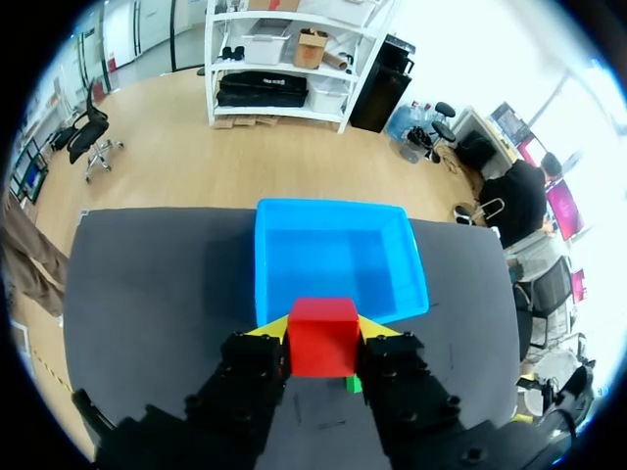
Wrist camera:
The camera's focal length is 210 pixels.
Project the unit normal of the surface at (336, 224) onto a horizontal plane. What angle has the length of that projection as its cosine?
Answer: 6°
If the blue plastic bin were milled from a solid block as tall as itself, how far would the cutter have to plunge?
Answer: 71 millimetres
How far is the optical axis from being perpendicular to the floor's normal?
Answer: 61°
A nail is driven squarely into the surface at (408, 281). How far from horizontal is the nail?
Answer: 2°
